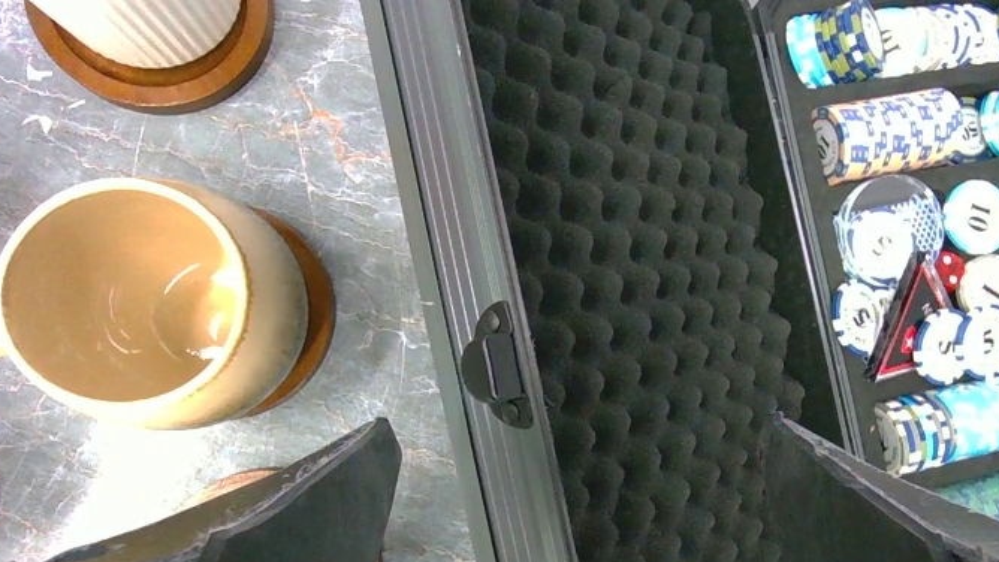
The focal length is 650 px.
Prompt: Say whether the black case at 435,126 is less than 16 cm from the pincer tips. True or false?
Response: True

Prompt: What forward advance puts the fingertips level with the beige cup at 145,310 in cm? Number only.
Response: 11.8

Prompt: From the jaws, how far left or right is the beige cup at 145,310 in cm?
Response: left: 19.6

